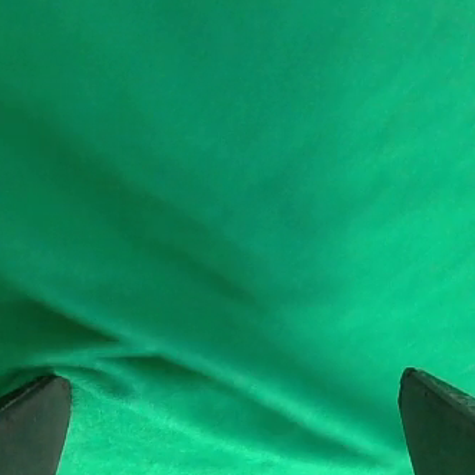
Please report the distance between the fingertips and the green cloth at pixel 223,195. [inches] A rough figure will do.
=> My estimate: 2in.
